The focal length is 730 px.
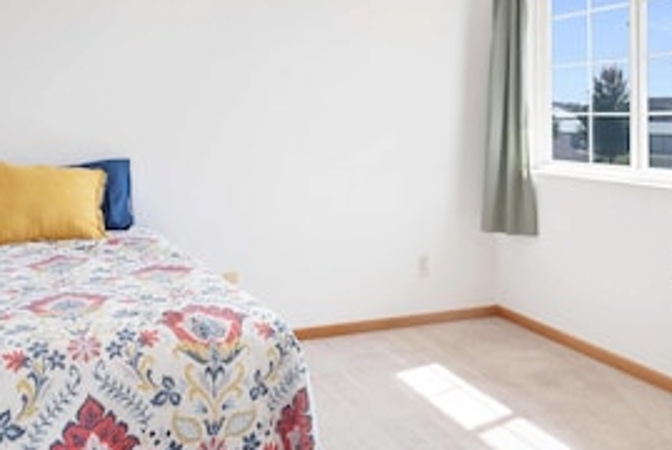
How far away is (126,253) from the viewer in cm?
275

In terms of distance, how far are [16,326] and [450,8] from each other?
9.92 ft

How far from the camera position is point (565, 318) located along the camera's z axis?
3832 millimetres

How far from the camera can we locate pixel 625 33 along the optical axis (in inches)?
133

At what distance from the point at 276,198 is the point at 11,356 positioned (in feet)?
7.20

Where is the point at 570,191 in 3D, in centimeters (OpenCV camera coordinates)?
(119, -19, 371)

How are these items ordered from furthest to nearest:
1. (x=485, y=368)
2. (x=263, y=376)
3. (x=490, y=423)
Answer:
(x=485, y=368) > (x=490, y=423) > (x=263, y=376)

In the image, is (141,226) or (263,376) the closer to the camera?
(263,376)

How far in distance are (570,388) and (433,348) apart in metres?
0.73

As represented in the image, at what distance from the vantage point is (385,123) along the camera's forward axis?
13.2ft

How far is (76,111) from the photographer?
3379 millimetres

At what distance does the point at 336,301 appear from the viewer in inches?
158

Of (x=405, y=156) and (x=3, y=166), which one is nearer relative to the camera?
(x=3, y=166)

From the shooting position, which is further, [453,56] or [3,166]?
[453,56]

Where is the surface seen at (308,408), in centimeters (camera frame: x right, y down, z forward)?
(-7, 44, 191)

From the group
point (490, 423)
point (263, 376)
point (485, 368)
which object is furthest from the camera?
point (485, 368)

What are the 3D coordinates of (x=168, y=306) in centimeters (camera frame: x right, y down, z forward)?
(-45, 20, 201)

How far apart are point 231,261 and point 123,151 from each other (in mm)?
775

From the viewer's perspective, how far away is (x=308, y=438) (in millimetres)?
1910

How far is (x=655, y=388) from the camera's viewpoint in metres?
3.28

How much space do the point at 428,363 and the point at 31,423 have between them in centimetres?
219

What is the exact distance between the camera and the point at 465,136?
4.19 m

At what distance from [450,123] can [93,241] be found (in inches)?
83.3
